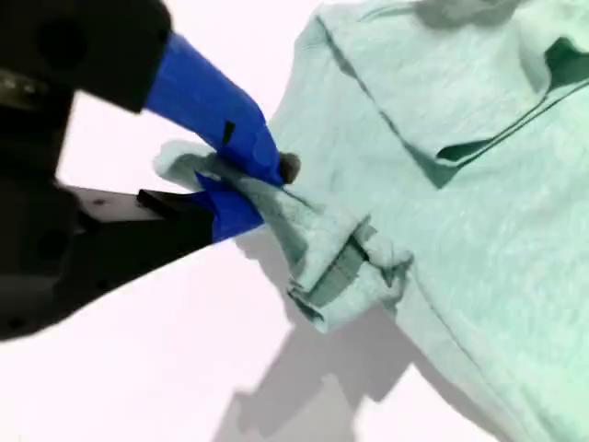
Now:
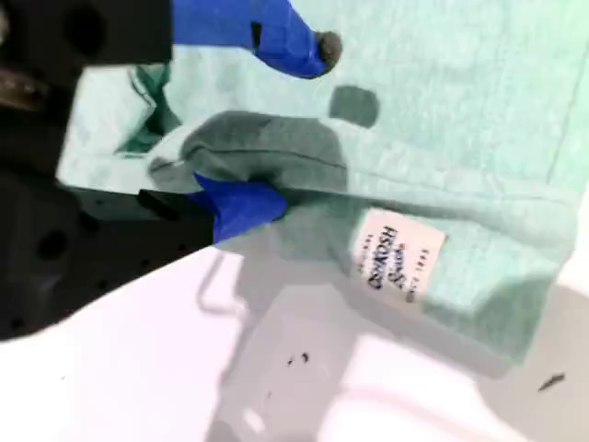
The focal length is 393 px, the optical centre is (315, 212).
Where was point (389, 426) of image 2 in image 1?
out of view
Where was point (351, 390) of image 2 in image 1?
out of view
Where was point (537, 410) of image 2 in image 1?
out of view
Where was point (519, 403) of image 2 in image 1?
out of view
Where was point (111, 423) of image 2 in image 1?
out of view
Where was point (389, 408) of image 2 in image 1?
out of view
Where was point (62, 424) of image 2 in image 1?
out of view
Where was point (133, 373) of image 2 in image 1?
out of view
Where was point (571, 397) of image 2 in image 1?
out of view
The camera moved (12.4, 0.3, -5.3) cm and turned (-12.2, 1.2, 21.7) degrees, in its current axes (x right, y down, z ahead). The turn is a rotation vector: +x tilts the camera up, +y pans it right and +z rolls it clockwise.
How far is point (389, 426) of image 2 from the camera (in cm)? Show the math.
Match in image 1: out of view, so can't triangulate
Estimated depth ~ 12.3 cm
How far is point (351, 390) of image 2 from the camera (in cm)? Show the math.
Match in image 1: out of view, so can't triangulate
Estimated depth ~ 13.0 cm
